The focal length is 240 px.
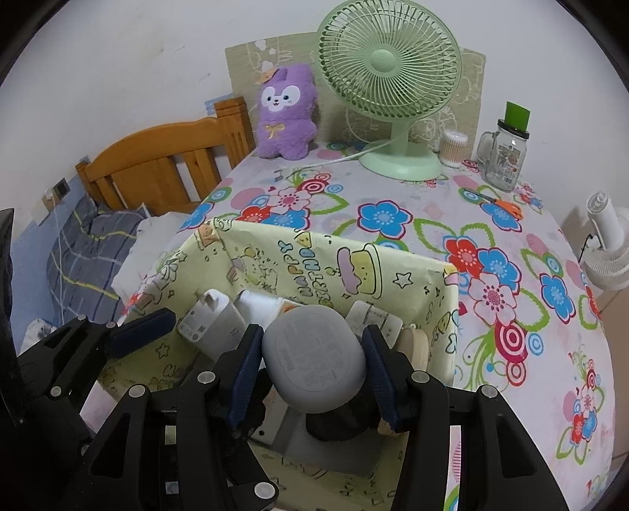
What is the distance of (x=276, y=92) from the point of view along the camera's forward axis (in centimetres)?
39.7

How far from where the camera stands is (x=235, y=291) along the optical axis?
0.230m

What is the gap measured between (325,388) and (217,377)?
4.4cm

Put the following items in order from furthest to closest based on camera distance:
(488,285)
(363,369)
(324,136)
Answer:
(324,136) > (488,285) > (363,369)

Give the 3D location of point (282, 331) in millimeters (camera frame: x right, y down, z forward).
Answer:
(-14, 29, 109)

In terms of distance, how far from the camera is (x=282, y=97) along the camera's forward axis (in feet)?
1.302

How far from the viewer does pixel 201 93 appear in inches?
18.41

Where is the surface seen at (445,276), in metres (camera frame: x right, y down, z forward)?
(0.083, 0.004, 0.135)

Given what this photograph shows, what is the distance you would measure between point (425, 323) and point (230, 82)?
64.4cm

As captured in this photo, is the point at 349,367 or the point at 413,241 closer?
the point at 349,367

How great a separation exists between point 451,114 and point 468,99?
0.061 metres

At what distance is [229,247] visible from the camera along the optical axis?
0.663 ft

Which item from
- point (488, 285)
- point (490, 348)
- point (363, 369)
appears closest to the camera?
point (363, 369)

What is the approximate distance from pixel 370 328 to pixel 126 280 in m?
0.498

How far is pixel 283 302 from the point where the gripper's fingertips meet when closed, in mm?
85

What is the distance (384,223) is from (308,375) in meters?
0.264

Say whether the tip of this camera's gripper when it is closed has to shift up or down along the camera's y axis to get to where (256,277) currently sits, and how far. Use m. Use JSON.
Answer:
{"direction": "up", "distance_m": 0.029}

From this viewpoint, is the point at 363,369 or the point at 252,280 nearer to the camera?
the point at 363,369

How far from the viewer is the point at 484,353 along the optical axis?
0.182 meters

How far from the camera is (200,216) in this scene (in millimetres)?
368

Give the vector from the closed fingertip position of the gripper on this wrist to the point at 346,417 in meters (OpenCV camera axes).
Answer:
(0.021, 0.059, 0.004)

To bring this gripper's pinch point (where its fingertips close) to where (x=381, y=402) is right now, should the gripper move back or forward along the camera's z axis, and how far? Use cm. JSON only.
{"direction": "back", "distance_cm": 5.0}

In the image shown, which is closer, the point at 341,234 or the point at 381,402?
the point at 381,402

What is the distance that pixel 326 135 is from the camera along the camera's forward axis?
1.715 ft

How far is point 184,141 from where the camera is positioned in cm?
54.7

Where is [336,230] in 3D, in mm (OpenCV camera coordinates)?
(31, -50, 312)

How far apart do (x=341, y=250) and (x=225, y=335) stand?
11.2cm
